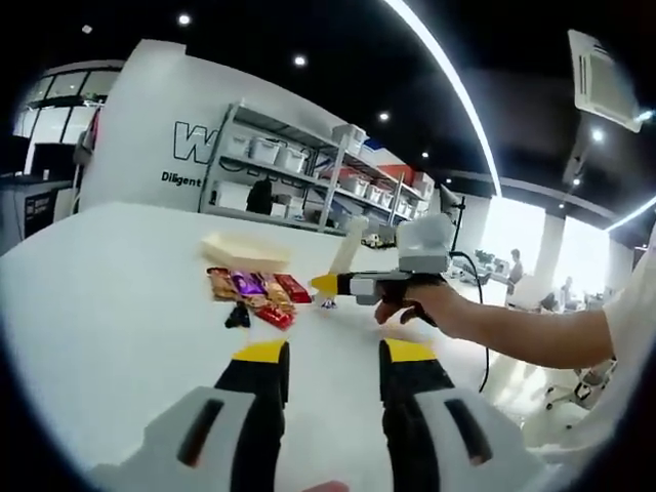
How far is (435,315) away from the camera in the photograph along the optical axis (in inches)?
9.23

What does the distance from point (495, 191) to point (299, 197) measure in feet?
15.60

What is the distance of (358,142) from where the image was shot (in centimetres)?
298.5

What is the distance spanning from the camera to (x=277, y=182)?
9.191 feet

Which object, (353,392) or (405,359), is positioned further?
(353,392)

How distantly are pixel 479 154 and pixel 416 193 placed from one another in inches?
65.57

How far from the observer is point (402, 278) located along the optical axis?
241mm

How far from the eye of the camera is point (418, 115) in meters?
2.90

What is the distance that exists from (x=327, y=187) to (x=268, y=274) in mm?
2488

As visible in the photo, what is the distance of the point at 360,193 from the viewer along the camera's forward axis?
3.16 meters

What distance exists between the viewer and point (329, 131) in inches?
126.15

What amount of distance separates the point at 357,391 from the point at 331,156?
3.45 meters

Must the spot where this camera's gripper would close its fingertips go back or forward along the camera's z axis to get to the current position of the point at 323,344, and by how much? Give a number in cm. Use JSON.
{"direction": "forward", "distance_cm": 10.3}

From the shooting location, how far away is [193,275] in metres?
0.29

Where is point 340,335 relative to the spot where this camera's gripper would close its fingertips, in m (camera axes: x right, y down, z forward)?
(0.013, 0.063, 0.134)

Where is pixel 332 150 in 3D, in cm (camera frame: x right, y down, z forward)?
(0.5, -139.6, 292.9)

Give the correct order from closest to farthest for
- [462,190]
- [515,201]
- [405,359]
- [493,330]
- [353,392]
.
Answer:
[405,359], [353,392], [493,330], [515,201], [462,190]

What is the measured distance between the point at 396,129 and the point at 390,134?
24.7cm

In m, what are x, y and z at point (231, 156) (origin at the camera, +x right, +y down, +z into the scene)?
(-0.993, -0.884, 1.830)

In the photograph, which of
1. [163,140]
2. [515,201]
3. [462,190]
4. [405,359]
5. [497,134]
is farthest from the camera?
[462,190]

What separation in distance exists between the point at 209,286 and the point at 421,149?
4901 mm

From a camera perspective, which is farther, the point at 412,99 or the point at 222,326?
the point at 412,99

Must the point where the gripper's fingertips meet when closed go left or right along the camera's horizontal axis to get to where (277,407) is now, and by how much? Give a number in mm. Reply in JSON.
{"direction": "left", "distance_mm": 17}

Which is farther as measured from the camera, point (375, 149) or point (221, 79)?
point (375, 149)

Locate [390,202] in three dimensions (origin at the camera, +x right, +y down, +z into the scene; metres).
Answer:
(1.028, -0.783, 3.714)

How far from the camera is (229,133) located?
1.79m

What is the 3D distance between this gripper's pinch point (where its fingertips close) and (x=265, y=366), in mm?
52
